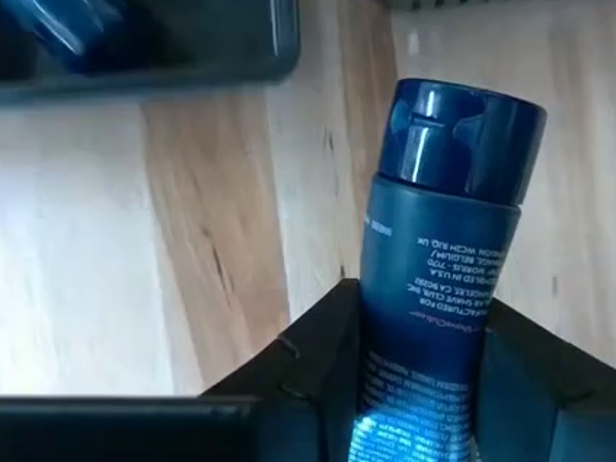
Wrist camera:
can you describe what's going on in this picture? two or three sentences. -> a dark gripper is holding a blue bottle with a flip cap and small pale printing on it, over a light wood surface with some browner planks. at the top left there's part of a dark tray with a blurry blue item in it. another dark object just peeks in at the top edge.
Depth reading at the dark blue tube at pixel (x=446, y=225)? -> 0.075 m
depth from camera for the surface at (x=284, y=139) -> 0.158 m
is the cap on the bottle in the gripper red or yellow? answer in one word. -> blue
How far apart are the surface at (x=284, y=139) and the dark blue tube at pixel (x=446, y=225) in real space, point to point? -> 0.093 m
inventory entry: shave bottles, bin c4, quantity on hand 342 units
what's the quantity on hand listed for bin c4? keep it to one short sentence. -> it's listed as 342 units.
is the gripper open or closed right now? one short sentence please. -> it's closed around a bottle.
